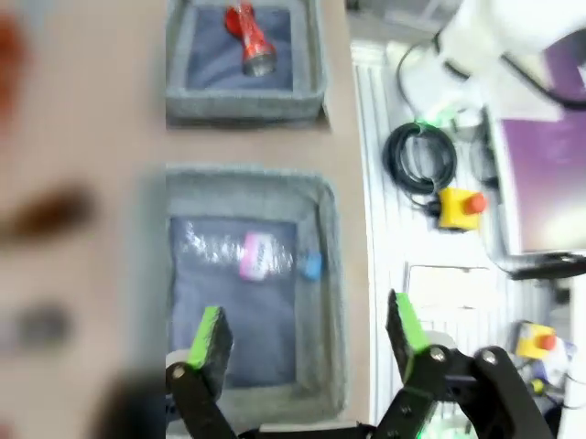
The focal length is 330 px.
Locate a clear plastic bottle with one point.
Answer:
(261, 257)

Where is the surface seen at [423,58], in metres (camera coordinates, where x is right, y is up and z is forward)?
(0.261, 0.335, 0.580)

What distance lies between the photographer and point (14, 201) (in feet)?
1.231

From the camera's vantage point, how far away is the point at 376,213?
61.0 centimetres

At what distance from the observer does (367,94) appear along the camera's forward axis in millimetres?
658

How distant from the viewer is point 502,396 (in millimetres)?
78

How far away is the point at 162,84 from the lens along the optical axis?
0.383m

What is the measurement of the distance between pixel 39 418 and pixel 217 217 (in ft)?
1.349

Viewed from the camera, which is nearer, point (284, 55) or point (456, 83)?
point (284, 55)

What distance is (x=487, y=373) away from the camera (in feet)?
0.291

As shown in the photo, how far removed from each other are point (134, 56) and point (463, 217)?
650 mm

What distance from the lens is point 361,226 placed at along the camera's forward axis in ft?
1.486

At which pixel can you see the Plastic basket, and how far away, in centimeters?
(331, 275), 36.4 centimeters

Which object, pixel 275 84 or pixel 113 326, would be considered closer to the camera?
pixel 113 326

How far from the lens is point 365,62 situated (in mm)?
673

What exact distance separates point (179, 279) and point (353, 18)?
1.776 meters

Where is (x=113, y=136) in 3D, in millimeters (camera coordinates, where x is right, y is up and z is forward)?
(-262, 128, 423)

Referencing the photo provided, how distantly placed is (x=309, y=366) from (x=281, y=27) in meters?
0.522

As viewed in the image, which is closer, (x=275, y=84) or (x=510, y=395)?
(x=510, y=395)
